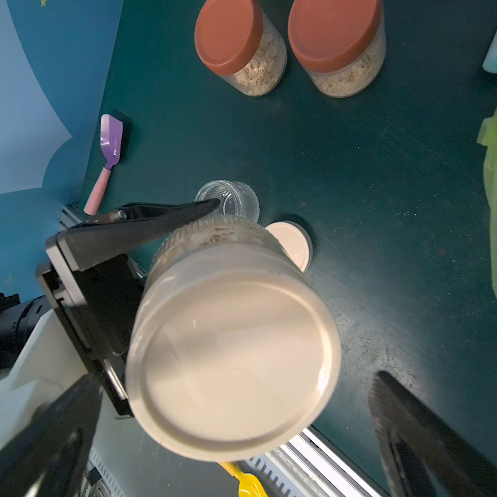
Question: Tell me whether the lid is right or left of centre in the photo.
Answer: Right.

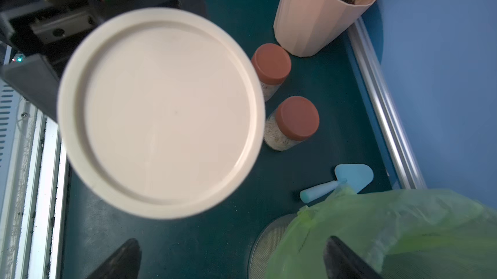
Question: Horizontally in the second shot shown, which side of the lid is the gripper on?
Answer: Right.

